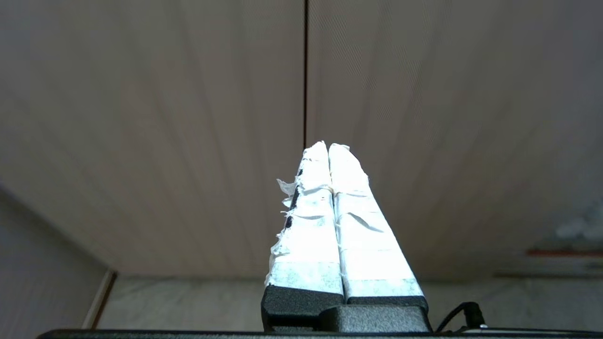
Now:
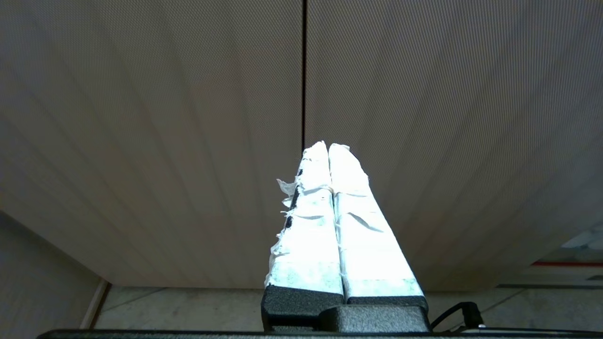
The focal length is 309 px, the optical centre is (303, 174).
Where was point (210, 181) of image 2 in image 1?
[216, 165]
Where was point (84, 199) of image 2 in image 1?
[95, 184]
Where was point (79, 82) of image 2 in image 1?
[95, 66]
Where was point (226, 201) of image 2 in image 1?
[231, 185]
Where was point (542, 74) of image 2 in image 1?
[530, 57]
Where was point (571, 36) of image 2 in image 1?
[556, 20]
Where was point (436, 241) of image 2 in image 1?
[434, 227]
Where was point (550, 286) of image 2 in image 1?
[547, 276]
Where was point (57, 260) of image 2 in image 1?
[66, 247]
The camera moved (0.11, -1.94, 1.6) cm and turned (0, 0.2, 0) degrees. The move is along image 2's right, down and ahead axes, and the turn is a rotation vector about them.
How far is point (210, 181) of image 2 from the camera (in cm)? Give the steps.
Match in image 1: (216, 165)
Lens distortion: small
Without the rotation = (216, 165) rotated by (0, -0.2, 0) degrees = (215, 165)
Shift in y = 165 - 181 = -16 px
Pixels from centre = 165 - 174 = -9 px
Depth = (focal length * move down - pixels from centre * move ahead) / shift = (309 * (-1.94) - (-9) * 1.6) / (-16) = (-599.46 - (-14.4)) / (-16) = -585.06 / (-16) = 36.6 cm
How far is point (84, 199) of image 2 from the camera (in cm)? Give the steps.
Match in image 1: (95, 184)
Lens distortion: small
Without the rotation = (95, 184) rotated by (0, -0.2, 0) degrees = (93, 184)
Shift in y = 184 - 199 = -15 px
Pixels from centre = 184 - 174 = 10 px
Depth = (focal length * move down - pixels from centre * move ahead) / shift = (309 * (-1.94) - 10 * 1.6) / (-15) = (-599.46 - 16) / (-15) = -615.46 / (-15) = 41.0 cm
